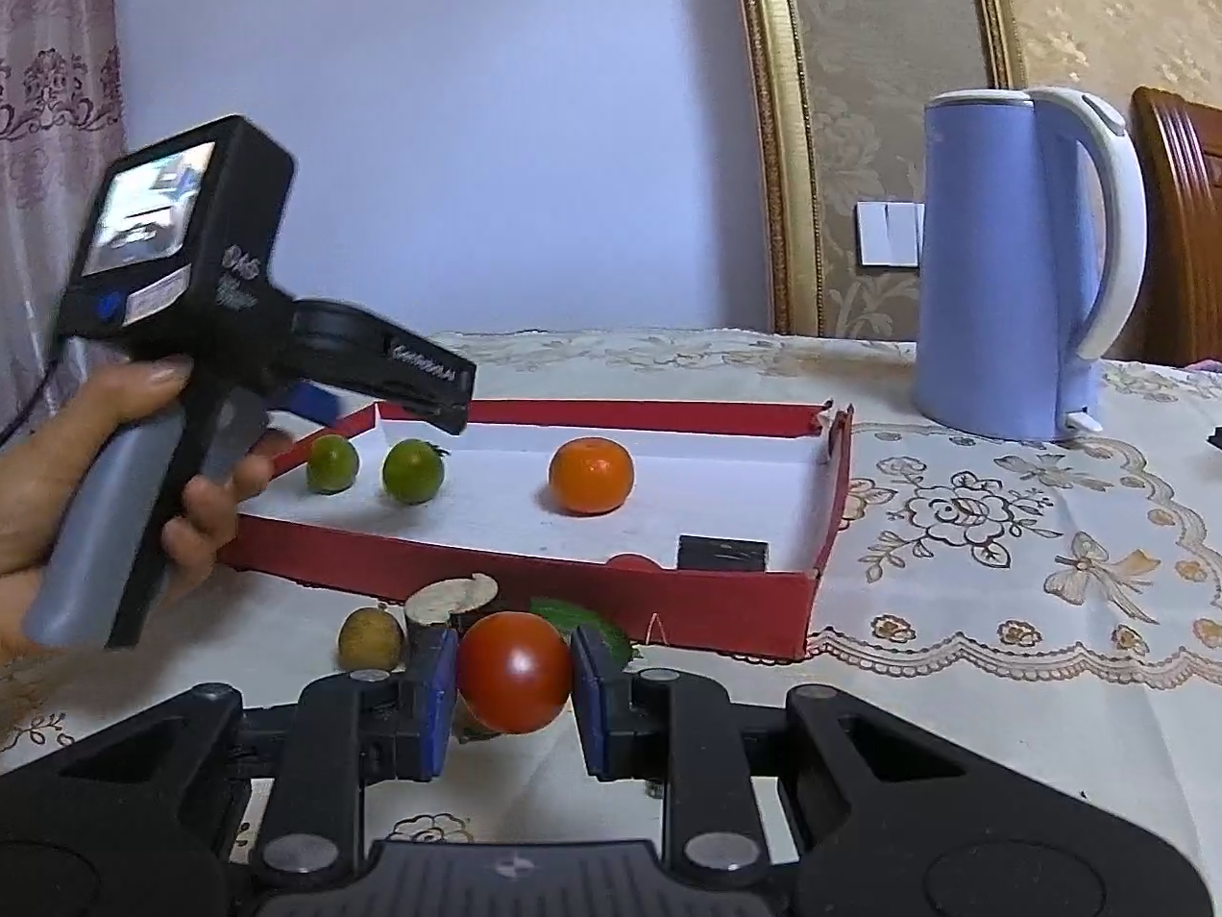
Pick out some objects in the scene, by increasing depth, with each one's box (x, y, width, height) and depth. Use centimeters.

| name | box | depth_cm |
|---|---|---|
| green cucumber | [529, 598, 106, 68] | 23.9 |
| olive green fruit | [337, 607, 67, 64] | 25.6 |
| orange fruit | [549, 437, 85, 78] | 35.9 |
| blue electric kettle | [915, 88, 231, 353] | 36.6 |
| red and white tray | [223, 401, 628, 259] | 37.8 |
| green lime | [382, 438, 63, 68] | 39.3 |
| green lime | [306, 434, 54, 60] | 43.3 |

